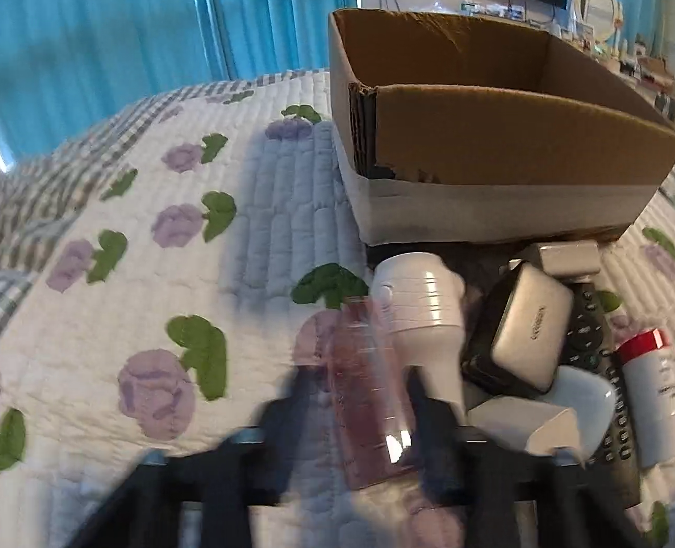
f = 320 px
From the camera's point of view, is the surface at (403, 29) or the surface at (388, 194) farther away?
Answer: That's the surface at (403, 29).
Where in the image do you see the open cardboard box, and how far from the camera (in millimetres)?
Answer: (499, 129), 101 mm
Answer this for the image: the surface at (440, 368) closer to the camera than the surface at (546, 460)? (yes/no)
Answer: no
